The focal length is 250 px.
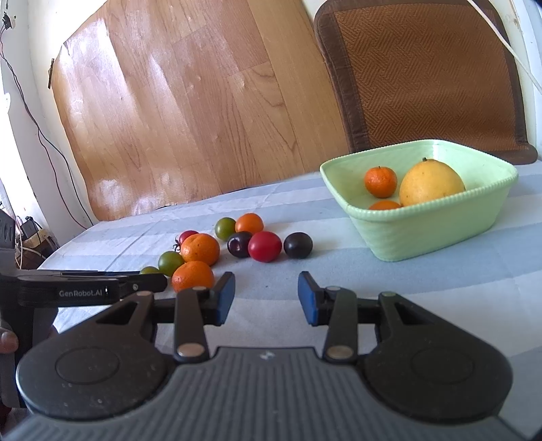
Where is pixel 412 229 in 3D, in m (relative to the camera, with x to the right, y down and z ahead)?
(0.103, 0.008, 0.154)

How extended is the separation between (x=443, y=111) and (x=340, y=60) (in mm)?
194

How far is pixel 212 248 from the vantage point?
0.254 meters

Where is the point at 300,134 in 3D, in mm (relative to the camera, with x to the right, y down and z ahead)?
(65, -150, 436)

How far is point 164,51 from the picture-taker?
1.354 feet

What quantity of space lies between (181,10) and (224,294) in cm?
53.6

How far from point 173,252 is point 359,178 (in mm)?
235

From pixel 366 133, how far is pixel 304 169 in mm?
136

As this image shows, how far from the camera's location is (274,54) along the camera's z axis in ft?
1.216

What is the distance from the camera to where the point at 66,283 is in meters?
0.127

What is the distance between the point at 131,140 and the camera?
545 mm

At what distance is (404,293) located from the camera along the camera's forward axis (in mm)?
148

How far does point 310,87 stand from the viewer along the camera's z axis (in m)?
0.385

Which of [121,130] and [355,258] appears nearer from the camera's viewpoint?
[355,258]

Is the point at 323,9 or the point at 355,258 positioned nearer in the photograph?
the point at 355,258

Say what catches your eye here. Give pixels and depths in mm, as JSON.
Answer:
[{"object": "brown woven mat", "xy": [423, 74], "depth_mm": 301}, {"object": "pale green bowl", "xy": [440, 231], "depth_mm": 156}]

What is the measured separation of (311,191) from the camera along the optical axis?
0.384 meters

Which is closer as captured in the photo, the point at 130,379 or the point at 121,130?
the point at 130,379
